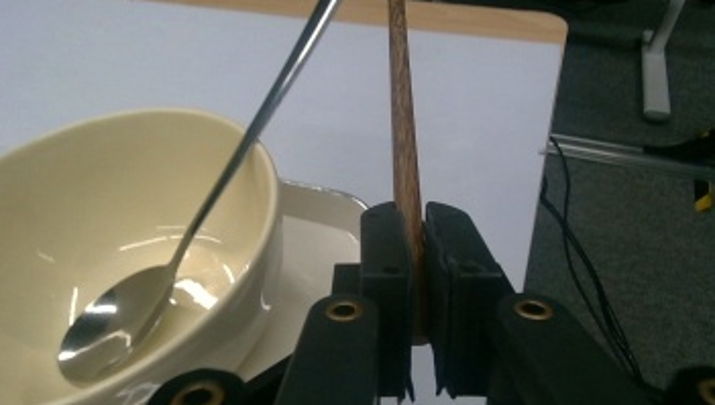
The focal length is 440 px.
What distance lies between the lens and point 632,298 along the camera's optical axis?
91.4cm

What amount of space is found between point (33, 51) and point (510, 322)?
1.489 feet

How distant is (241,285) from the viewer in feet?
0.393

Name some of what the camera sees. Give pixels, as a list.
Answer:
- wooden chopstick (402,98)

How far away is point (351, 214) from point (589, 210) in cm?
105.6

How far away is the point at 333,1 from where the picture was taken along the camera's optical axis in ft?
0.486

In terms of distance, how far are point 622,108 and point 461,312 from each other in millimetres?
1528

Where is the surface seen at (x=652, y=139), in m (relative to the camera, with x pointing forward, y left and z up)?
(1.234, -0.846, 0.180)

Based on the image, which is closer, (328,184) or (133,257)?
(133,257)

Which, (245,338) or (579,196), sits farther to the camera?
(579,196)

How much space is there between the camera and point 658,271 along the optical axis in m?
0.951

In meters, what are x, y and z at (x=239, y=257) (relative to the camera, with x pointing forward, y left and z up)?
(0.193, 0.051, -0.024)

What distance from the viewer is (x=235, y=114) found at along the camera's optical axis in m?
0.296

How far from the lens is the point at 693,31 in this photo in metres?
1.635

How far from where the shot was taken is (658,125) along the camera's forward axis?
1.278m

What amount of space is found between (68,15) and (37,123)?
0.182 meters

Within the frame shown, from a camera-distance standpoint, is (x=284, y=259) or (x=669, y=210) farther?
(x=669, y=210)

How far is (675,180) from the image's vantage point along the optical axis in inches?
44.51
